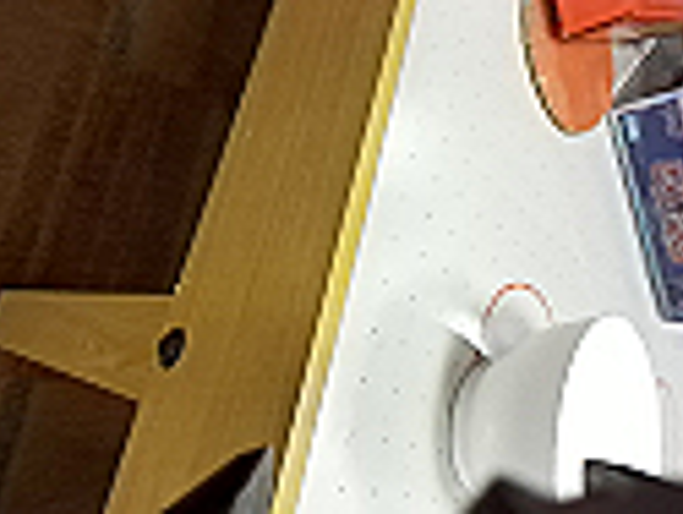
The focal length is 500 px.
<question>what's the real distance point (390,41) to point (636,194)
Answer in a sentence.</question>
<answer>The distance of point (390,41) from point (636,194) is about 391 mm.</answer>
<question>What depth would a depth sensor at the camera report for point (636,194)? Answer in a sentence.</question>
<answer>The distance from the camera to point (636,194) is 515 mm.</answer>
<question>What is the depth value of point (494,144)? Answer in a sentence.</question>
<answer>The distance from the camera to point (494,144) is 345 mm.</answer>
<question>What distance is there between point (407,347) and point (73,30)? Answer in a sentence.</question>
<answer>The Euclidean distance from point (407,347) to point (73,30) measures 937 mm.</answer>
